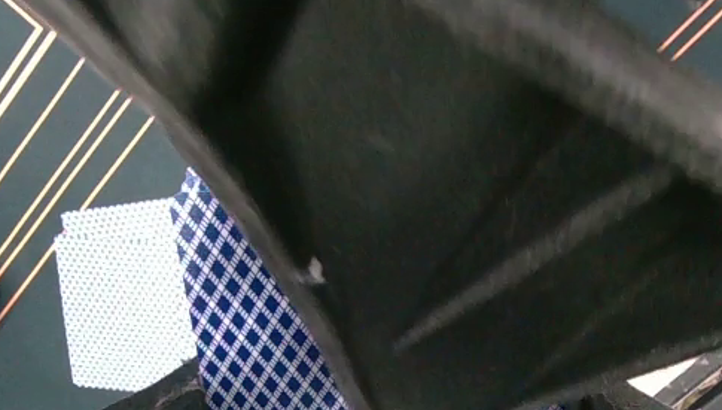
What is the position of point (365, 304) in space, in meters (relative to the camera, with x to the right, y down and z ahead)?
(0.001, 0.012, 0.076)

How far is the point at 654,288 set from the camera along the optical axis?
0.208ft

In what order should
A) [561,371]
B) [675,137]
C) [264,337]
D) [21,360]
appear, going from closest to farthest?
[675,137] < [561,371] < [264,337] < [21,360]

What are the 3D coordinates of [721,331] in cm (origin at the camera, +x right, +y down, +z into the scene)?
(3.6, 1.2, 5.9)

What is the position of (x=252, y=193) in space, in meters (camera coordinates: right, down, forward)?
(-0.010, -0.001, 0.065)

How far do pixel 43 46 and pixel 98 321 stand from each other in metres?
0.140

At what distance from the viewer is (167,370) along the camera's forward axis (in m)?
0.359

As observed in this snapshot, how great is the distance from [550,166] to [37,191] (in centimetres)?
33.4

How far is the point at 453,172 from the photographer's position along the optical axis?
6.5 cm

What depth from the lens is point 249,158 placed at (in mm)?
64

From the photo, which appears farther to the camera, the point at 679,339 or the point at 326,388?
the point at 326,388

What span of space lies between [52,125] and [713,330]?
33.3 cm

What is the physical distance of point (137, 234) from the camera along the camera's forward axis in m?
0.341

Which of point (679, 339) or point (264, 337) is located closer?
point (679, 339)

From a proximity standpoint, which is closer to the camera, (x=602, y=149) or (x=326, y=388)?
(x=602, y=149)

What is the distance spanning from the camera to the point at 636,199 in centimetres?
5.8

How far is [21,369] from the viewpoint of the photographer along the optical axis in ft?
1.221

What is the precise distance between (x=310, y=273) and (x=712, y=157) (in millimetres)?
44

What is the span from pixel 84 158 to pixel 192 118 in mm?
303

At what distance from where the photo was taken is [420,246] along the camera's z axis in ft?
0.233

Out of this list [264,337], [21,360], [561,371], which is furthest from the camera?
[21,360]

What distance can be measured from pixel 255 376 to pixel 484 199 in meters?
0.062

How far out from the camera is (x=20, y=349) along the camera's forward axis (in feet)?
1.210
